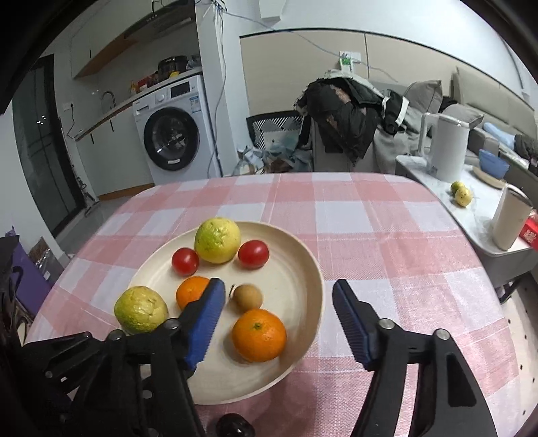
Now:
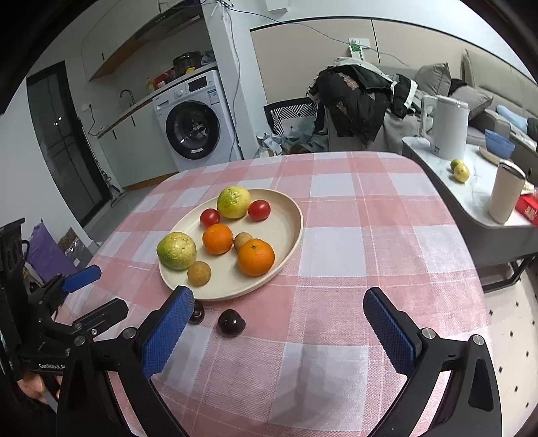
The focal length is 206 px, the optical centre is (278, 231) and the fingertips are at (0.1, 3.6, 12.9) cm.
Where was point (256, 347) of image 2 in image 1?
out of view
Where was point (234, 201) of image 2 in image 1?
[219, 242]
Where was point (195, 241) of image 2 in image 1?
[165, 299]
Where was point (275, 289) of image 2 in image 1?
[290, 378]
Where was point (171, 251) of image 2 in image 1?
[134, 319]
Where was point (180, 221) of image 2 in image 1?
[146, 263]
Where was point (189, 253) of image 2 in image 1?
[160, 320]
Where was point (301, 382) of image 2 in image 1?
out of view
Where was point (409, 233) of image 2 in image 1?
[442, 283]
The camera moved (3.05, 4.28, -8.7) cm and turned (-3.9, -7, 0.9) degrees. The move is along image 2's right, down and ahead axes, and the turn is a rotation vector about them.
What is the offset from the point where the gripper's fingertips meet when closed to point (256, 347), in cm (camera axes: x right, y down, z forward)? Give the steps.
Match in image 1: out of view, so can't triangulate
Depth by eye ≈ 18.0 cm
Right of the camera ≈ -2.2 cm
Down from the camera ≈ 11.4 cm
From the fingertips = (right, down, depth) - fingertips = (-2.2, 11.4, 18.0) - (0.1, 3.6, 12.9) = (-2.3, 7.8, 5.1) cm
Is that point where the fingertips would close? no
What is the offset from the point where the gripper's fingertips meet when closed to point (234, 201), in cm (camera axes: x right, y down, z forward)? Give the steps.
Match in image 1: (219, 242)
Lens distortion: small
With the camera's turn undone = (219, 242) rotated by (3.9, 7, -0.9) degrees = (246, 229)
Shift in y = 229 - 201 = 28 px
Pixels from centre = 229 - 231 = -2 px
Depth = (focal length · move down - pixels from centre · move ahead) / shift = (206 · 4.28 - (-2) · (-8.7)) / 28 = (881.68 - 17.4) / 28 = 864.28 / 28 = 30.9 cm
Right of the camera = (x - centre x) · depth / focal length = (234 - 278) · 30.9 / 206 = -6.6 cm
Down from the camera = (y - centre y) · depth / focal length = (201 - 231) · 30.9 / 206 = -4.5 cm
From the fingertips = (right, down, depth) - fingertips = (-6.6, -4.5, 30.9) - (0.1, 3.6, 12.9) = (-6.7, -8.1, 18.0) cm
Is that point where the fingertips would close? no
